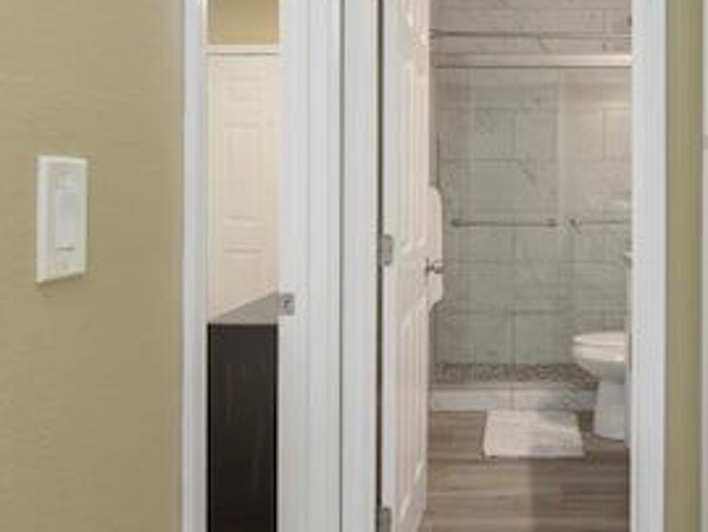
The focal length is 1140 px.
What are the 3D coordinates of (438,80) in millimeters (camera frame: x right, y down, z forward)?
(483, -1049, 6482)

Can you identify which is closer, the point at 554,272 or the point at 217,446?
the point at 217,446

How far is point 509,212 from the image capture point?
648 cm

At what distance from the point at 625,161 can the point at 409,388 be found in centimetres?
341

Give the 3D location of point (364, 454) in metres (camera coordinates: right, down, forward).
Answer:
(0.03, 0.48, 2.90)

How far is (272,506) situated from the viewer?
3.61m

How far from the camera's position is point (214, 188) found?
271 inches

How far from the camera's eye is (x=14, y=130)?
1130 millimetres

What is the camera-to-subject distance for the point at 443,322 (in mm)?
6519

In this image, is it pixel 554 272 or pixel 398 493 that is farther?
pixel 554 272

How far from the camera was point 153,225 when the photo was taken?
152cm

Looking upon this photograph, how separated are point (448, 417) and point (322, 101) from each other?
128 inches

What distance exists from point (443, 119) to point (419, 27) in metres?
2.89

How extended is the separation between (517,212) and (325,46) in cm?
384

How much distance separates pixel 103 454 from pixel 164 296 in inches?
10.4

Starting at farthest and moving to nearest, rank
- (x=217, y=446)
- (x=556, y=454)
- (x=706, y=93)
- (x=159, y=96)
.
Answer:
(x=556, y=454) → (x=217, y=446) → (x=706, y=93) → (x=159, y=96)

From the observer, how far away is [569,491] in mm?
4274

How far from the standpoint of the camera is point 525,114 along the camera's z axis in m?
6.41

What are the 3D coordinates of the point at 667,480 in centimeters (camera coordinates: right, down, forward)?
(81, 56, 286)

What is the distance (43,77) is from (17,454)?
14.5 inches

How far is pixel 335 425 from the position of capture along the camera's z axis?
2836 mm

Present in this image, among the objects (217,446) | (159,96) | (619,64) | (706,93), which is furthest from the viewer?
(619,64)

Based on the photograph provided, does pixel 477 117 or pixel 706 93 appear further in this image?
pixel 477 117
